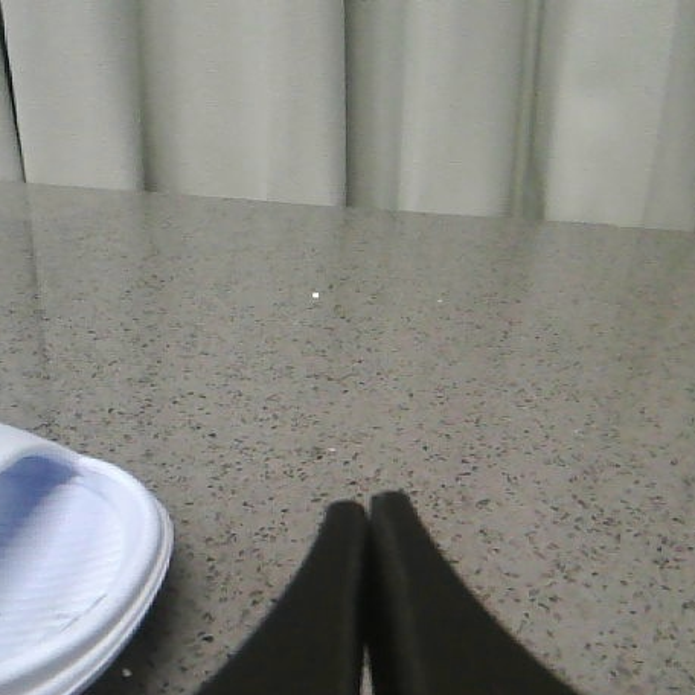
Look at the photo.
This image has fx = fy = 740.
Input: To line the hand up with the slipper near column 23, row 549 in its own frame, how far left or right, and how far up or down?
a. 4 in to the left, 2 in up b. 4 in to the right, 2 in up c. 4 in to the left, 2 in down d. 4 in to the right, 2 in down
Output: c
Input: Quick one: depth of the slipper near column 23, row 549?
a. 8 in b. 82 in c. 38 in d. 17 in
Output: a
